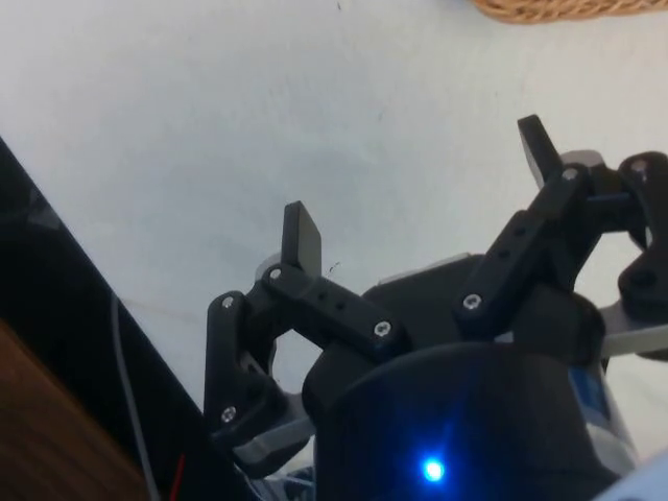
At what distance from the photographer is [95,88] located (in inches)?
18.76

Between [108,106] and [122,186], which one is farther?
[122,186]

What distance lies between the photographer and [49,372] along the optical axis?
0.879 m

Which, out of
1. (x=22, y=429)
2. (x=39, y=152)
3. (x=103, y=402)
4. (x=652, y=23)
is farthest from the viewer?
(x=103, y=402)

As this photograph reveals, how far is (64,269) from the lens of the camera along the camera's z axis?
143.5 cm

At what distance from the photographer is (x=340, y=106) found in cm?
46.9

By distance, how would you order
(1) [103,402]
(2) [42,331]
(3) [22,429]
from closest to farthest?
(3) [22,429], (1) [103,402], (2) [42,331]

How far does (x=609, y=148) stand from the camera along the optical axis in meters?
0.476

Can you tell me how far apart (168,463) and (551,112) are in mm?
951

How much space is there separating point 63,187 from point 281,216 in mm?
189

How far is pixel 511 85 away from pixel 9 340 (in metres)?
0.690

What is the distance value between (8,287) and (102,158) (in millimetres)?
1059

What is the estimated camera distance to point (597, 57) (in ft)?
1.396

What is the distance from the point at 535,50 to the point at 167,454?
98.0cm

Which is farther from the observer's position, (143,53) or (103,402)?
(103,402)

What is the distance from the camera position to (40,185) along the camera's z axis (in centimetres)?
55.3

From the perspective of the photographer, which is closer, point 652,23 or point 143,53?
point 652,23

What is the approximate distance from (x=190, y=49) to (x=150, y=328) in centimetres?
34.6

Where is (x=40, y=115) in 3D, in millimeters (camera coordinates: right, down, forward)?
(-231, -114, 499)

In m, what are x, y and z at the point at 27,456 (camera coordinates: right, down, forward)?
(-0.468, 0.295, 0.971)

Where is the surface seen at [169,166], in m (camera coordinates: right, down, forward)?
(-0.137, -0.079, 0.524)

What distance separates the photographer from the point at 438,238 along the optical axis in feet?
1.828

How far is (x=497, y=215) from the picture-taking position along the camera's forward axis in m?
0.532
